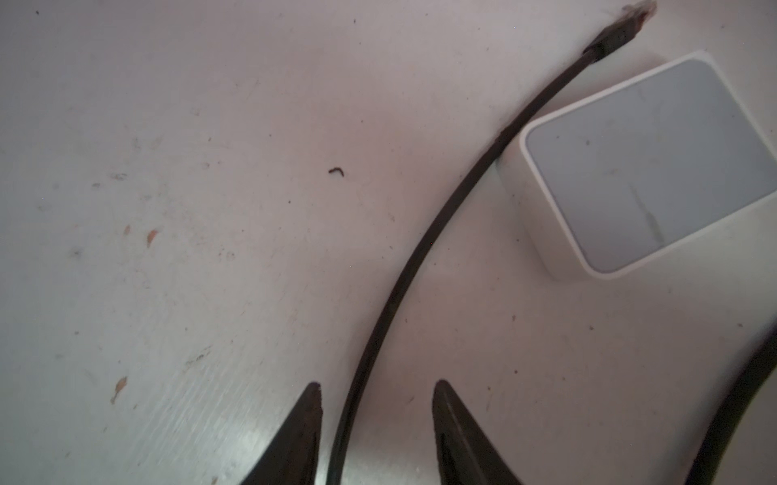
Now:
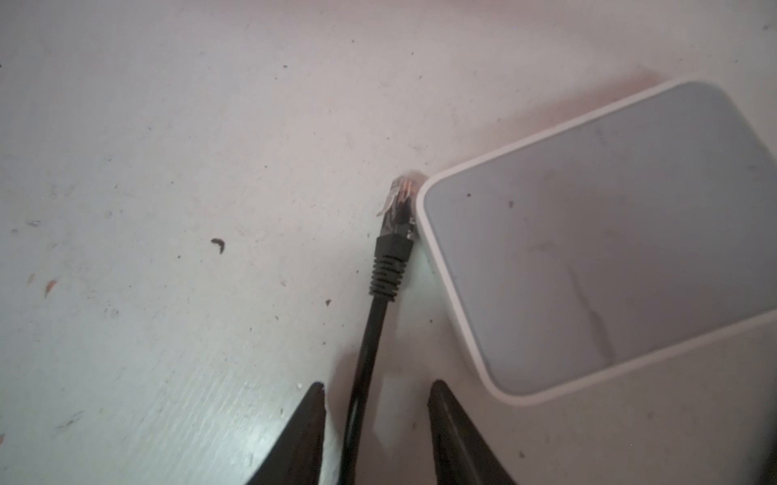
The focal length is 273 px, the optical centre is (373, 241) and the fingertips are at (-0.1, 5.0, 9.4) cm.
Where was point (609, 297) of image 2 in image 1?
[658, 203]
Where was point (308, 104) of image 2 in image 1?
[392, 67]
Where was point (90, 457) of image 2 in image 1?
[228, 383]
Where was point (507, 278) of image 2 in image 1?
[591, 194]
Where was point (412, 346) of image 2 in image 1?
[506, 260]
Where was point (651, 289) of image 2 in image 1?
[682, 196]
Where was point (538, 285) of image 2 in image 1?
[612, 198]
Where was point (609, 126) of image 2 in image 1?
[646, 88]
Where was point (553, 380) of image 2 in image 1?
[628, 260]
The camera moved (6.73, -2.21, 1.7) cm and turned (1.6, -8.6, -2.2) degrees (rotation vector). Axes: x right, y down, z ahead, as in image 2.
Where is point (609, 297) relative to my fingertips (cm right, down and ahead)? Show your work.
In image 1: (658, 203)
Lens distortion: small
With the camera's turn undone = (658, 203) rotated by (-1.6, 8.6, 2.2) degrees = (761, 218)
Disparity in x = 761 - 609 = 152 px
Pixels from centre = 761 - 373 = 388 px
Depth = (focal length * move right - pixels from centre * move ahead) / disparity = (273 * 6.73 - 388 * 1.7) / 152 = (1837.29 - 659.6) / 152 = 1177.69 / 152 = 7.7 cm
Right of the camera = (x - centre x) * depth / focal length = (609 - 373) * 7.7 / 273 = 6.7 cm
Down from the camera = (y - centre y) * depth / focal length = (297 - 241) * 7.7 / 273 = 1.6 cm
From the fingertips = (right, down, depth) - fingertips = (6.7, 1.6, 7.7) - (-0.1, 5.0, 9.4) = (6.8, -3.4, -1.7) cm
Between the fingers? no
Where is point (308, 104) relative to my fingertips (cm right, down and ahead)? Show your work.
In image 1: (392, 67)
Lens distortion: small
With the camera's turn undone = (392, 67) rotated by (-1.6, 8.6, 2.2) degrees = (440, 75)
Disparity in x = 440 - 308 = 132 px
Pixels from centre = 440 - 373 = 67 px
Depth = (focal length * move right - pixels from centre * move ahead) / disparity = (273 * 6.73 - 67 * 1.7) / 132 = (1837.29 - 113.9) / 132 = 1723.39 / 132 = 13.1 cm
Right of the camera ≈ -3.1 cm
Down from the camera ≈ -6.2 cm
From the fingertips = (right, down, depth) - fingertips = (-3.1, -6.2, 13.1) - (-0.1, 5.0, 9.4) = (-3.0, -11.2, 3.7) cm
Between the fingers? no
